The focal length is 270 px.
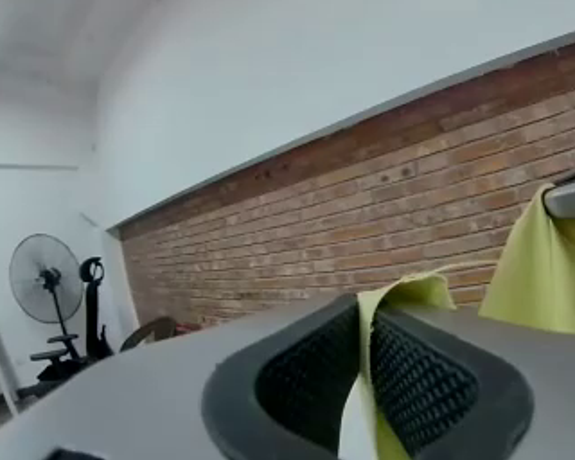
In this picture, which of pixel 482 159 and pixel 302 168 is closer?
pixel 482 159

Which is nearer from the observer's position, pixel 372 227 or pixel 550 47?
pixel 550 47

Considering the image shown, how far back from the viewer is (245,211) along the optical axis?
4.872 feet

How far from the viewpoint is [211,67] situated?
1.317 metres

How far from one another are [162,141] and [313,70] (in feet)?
4.068

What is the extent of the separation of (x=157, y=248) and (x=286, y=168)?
159.7cm

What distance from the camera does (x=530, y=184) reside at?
61.7 centimetres

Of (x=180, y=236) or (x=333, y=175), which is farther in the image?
(x=180, y=236)

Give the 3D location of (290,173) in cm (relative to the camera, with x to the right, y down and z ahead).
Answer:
(0.7, -25.6, 124.1)

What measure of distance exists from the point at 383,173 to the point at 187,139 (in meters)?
1.141

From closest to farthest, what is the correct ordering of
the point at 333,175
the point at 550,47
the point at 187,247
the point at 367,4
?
1. the point at 550,47
2. the point at 367,4
3. the point at 333,175
4. the point at 187,247

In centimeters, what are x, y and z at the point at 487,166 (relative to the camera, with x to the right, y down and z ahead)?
(63.2, -18.1, 69.6)

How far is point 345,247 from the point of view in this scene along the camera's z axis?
111.2cm

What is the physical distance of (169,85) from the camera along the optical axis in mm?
1631

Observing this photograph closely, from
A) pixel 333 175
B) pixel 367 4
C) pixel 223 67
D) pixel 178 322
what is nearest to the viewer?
pixel 367 4

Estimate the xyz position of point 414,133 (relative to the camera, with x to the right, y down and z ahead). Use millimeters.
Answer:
(437, -329, 835)

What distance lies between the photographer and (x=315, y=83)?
0.911 m

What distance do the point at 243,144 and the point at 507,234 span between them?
43.97 inches

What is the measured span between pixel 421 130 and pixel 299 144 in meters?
0.494

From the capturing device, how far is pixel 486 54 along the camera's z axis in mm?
522

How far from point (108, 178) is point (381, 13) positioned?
9.496 ft

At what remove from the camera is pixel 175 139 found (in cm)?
162.3

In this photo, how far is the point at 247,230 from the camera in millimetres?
1499
